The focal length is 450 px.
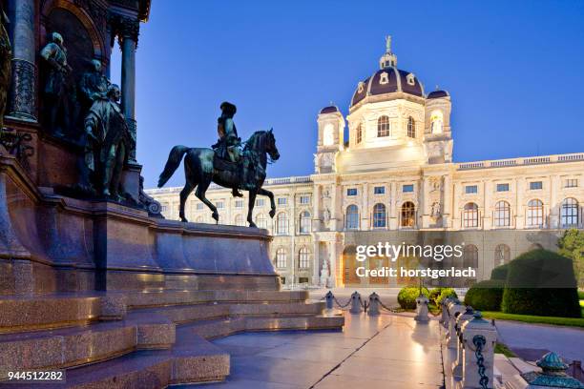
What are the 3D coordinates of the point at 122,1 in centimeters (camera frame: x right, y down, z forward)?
(-392, -448, 1031)

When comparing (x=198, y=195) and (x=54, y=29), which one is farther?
(x=198, y=195)

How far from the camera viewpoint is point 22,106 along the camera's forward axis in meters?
6.57

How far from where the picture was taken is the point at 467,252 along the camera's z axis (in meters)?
53.0

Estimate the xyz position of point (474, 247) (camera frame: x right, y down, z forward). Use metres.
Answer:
(21.64, 6.27, 52.72)

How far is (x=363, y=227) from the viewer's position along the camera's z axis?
57719mm

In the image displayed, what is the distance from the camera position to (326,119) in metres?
62.5

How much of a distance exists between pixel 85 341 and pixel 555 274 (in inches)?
782

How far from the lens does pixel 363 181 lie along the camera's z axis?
5819 centimetres

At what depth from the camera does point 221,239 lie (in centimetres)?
1019

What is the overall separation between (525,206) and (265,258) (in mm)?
49357

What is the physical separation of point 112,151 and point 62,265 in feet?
6.98

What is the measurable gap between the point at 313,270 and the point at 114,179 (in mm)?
52070

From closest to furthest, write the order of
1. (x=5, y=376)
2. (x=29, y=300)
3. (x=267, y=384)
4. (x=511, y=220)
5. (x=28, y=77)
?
(x=5, y=376) → (x=29, y=300) → (x=267, y=384) → (x=28, y=77) → (x=511, y=220)

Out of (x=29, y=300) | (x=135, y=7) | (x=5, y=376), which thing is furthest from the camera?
(x=135, y=7)

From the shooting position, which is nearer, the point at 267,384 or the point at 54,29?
the point at 267,384

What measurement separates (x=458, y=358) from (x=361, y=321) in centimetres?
708

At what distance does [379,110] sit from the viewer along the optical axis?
63562mm

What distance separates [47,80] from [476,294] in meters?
20.8

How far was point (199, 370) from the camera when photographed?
4.48 m

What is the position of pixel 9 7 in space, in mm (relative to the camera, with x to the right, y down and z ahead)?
(-4229, -2803, 6656)

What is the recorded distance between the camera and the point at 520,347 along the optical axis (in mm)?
11125

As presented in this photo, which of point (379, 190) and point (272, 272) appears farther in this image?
point (379, 190)
